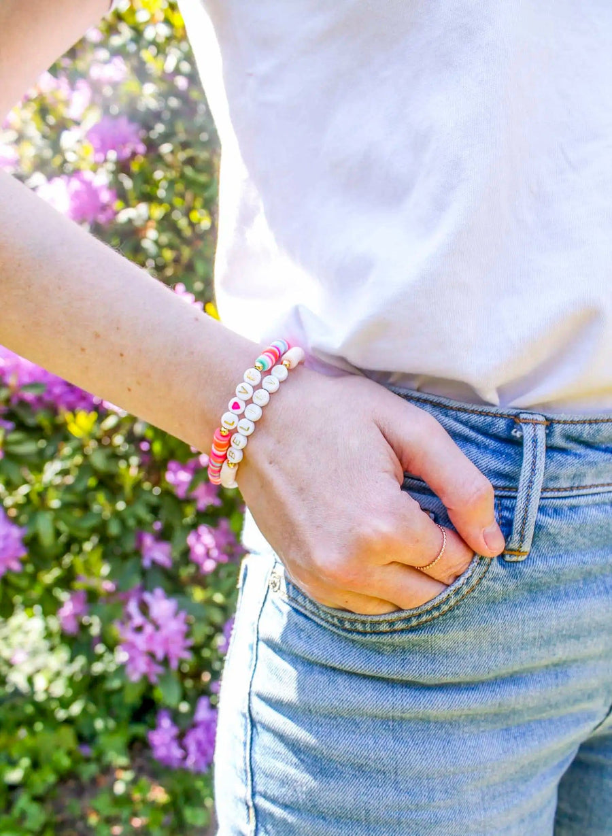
The maximum extent of the belt loop at pixel (528, 484) is roughly 56 mm.
The distance separating the belt loop at pixel (528, 484) and the beaded bracelet at pixel (251, 411) is roughly 107 mm.
The range from the camera to the belt loop at pixel (528, 484) is 437 mm.
